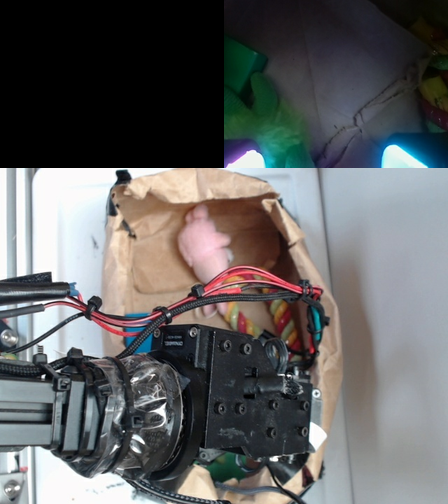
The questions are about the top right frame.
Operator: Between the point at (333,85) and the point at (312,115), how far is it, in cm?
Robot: 2.1 cm
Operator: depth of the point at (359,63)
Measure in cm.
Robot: 9.3 cm
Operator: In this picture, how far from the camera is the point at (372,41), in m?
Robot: 0.091 m
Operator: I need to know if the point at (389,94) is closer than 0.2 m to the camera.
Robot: yes
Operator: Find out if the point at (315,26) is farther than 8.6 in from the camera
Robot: no
